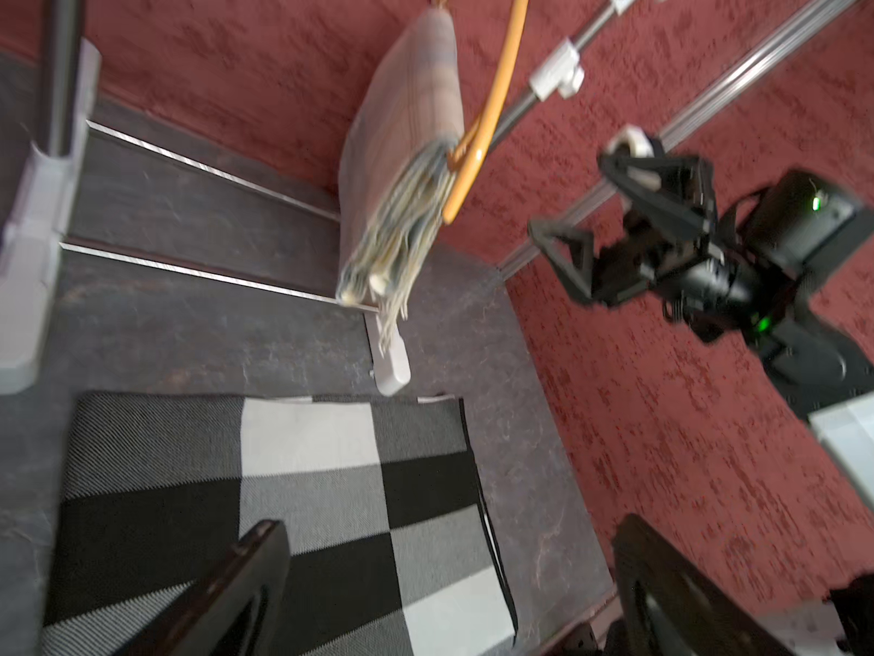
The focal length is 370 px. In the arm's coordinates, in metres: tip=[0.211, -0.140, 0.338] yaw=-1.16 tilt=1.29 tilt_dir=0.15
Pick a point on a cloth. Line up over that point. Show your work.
Cloth: at (181, 468)
Spot straight below the gripper: (159, 624)
Offset right in the picture ~ -0.030 m, ignoring height (the point only appears right of the landing spot because of the viewpoint)
Offset up in the picture ~ 0.106 m
Picture right, in the arm's axes = (cos(yaw), sin(yaw)) = (cos(-1.16), sin(-1.16)) = (0.399, -0.917)
Picture up, in the arm's axes = (-sin(yaw), cos(yaw)) = (0.917, 0.399)
Move = offset right * picture right + offset up * picture up = -0.030 * (0.399, -0.917) + 0.106 * (0.917, 0.399) = (0.085, 0.070) m
Target = tip + move = (0.211, -0.140) + (0.085, 0.070) = (0.296, -0.070) m
Distance to move = sqrt(0.085**2 + 0.070**2) = 0.110 m
Lined up before the move (within 0.02 m)? 0.110 >= 0.02, so no
